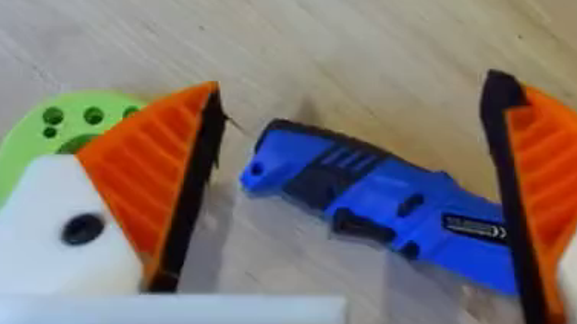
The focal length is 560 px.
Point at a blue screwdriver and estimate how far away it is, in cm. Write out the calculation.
Location: (375, 200)
Opposite edges: (375, 242), (406, 160)
Apparent size = √((406 - 375)² + (242 - 160)²) = 88 px
Physical size ≈ 4.6 cm
Depth = focal length · physical size / apparent size = 560 · 4.6 / 88 = 29.3 cm
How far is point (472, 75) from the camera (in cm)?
38.9
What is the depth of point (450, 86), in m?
0.380
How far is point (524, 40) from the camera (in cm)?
41.6
